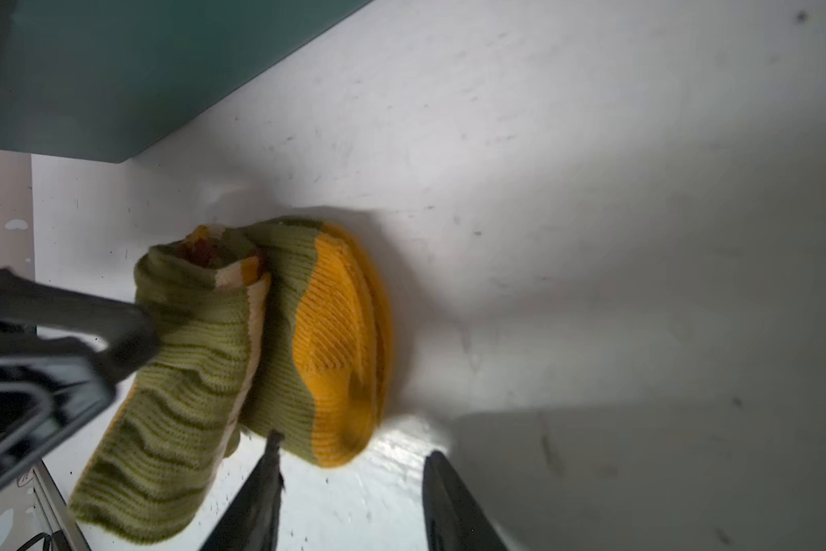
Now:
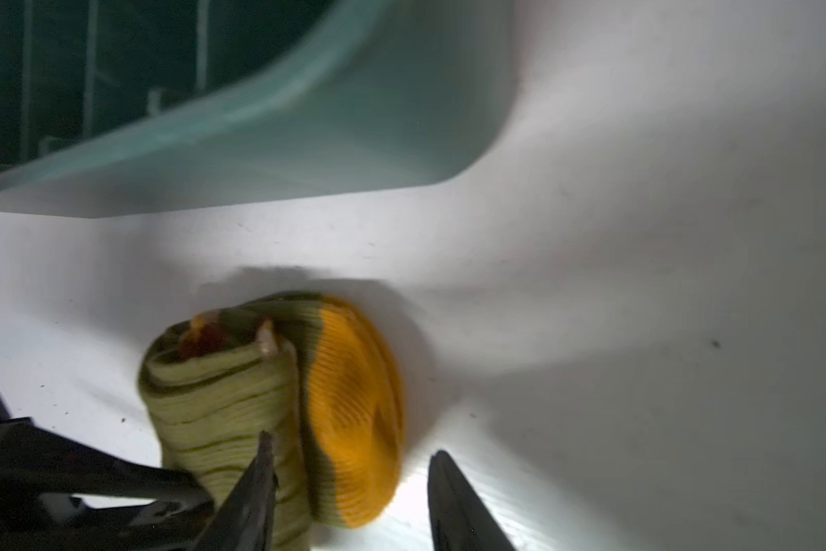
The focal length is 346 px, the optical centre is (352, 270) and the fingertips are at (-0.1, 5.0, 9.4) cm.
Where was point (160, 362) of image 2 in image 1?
[158, 251]
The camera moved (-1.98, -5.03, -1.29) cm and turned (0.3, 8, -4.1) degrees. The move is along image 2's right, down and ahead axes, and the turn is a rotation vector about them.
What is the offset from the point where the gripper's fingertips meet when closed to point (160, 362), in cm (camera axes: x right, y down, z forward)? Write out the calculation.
Same point in image 1: (158, 251)
Lens distortion: small
Corrected for the turn = (158, 251) rotated by (-0.3, -8, 4.1) degrees = (91, 234)
Parallax in y = 234 − 362 = -128 px
Pixels from centre = 234 − 270 = -36 px
Depth = (focal length × move down − pixels from centre × move ahead) / parallax = (346 × (-5.03) − (-36) × (-1.29)) / (-128) = (-1740.38 − 46.44) / (-128) = -1786.82 / (-128) = 14.0 cm
Right of the camera ≈ -7.8 cm
Down from the camera ≈ 3.5 cm
From the fingertips = (right, down, depth) − fingertips = (-7.8, 3.5, 14.0) − (-0.1, 5.0, 9.4) = (-7.7, -1.5, 4.6) cm
Would closing now pinch that exact spot? no
